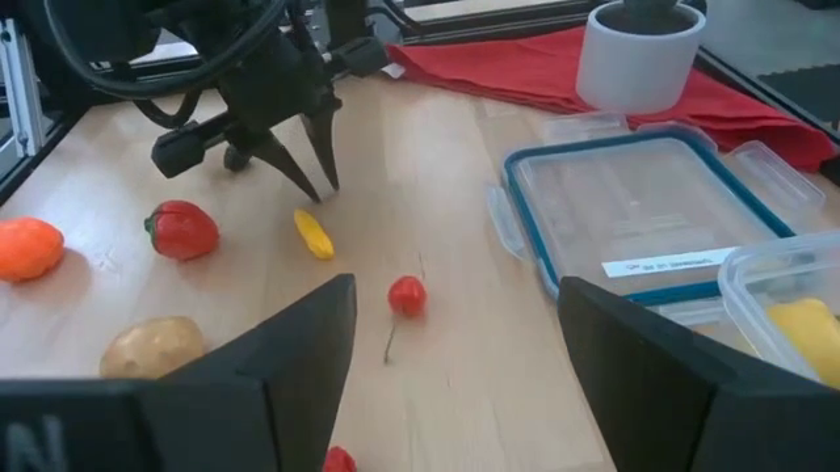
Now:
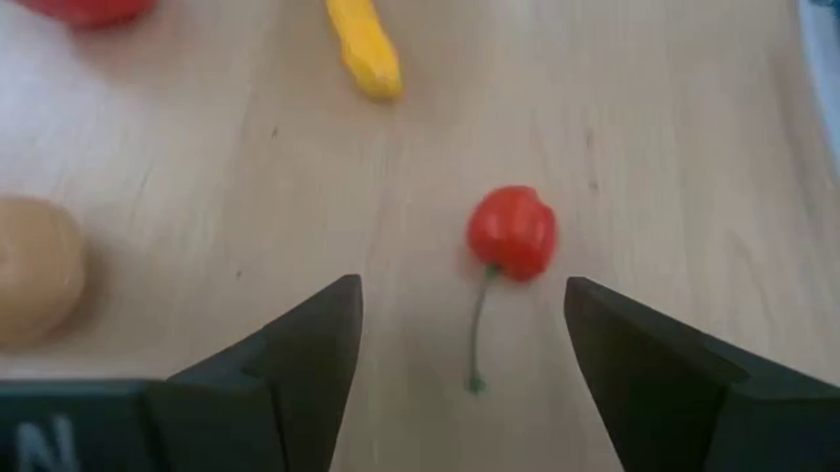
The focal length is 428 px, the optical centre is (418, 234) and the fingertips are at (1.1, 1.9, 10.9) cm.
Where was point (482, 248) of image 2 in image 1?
[395, 302]
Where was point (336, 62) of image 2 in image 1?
[304, 249]
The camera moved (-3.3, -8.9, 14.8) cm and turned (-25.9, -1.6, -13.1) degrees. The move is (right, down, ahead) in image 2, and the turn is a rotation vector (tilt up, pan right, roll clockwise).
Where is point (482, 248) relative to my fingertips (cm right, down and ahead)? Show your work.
Match in image 1: (395, 302)
Lens distortion: small
Without the rotation = (395, 302) rotated by (25.9, 1.6, 13.1) degrees = (414, 100)
Disparity in y = 100 − 248 = -148 px
Pixels from centre = 100 − 234 = -134 px
Depth = (focal length × move down − pixels from centre × move ahead) / disparity = (428 × (-8.9) − (-134) × 14.8) / (-148) = (-3809.2 − (-1983.2)) / (-148) = -1826 / (-148) = 12.3 cm
Right of the camera = (x − centre x) × depth / focal length = (482 − 418) × 12.3 / 428 = 1.8 cm
Down from the camera = (y − centre y) × depth / focal length = (248 − 234) × 12.3 / 428 = 0.4 cm
Offset = (right, down, depth) − fingertips = (1.8, 0.4, 12.3) − (1.1, 1.9, 10.9) = (0.7, -1.5, 1.4) cm
Between the fingers? no
